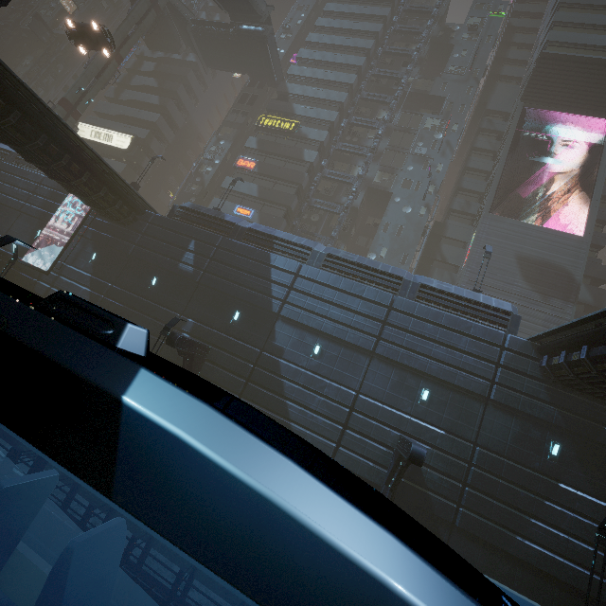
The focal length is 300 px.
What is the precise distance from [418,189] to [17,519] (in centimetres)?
3776

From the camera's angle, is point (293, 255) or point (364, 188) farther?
point (364, 188)

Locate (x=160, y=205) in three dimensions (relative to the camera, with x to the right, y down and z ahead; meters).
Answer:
(-22.81, -15.54, 48.50)

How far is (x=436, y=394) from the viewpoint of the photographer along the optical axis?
1577 cm

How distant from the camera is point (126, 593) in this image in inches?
227

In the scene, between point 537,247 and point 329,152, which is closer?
point 537,247

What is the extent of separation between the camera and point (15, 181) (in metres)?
25.9

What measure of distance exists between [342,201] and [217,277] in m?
20.7

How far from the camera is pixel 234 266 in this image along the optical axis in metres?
19.9

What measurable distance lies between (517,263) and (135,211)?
3262 centimetres

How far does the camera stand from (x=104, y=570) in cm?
159

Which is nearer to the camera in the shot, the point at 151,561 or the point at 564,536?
the point at 151,561

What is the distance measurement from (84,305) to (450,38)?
56.3m

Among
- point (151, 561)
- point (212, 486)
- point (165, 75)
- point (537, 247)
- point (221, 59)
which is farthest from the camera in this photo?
point (165, 75)

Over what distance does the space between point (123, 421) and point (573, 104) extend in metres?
47.3

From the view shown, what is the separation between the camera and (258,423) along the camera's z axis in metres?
0.99

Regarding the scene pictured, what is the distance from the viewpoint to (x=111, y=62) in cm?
3578

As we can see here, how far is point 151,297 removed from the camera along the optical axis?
20.4 meters

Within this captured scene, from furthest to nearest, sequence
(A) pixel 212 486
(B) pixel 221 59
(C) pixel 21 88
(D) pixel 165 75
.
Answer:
(D) pixel 165 75 > (B) pixel 221 59 > (C) pixel 21 88 > (A) pixel 212 486

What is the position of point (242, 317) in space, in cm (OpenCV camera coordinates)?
(-374, 91, 1886)

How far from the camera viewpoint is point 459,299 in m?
17.5

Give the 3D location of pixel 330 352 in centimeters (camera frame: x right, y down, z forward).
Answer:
(160, 284, 1731)

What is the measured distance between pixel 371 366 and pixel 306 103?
113 feet
